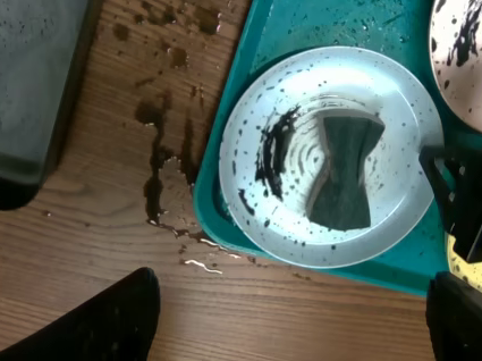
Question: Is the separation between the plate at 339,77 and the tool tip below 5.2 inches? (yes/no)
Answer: no

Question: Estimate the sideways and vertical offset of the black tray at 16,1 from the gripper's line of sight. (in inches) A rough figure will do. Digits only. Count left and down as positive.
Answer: 7, -2

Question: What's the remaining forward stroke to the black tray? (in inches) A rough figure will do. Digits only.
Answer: 8

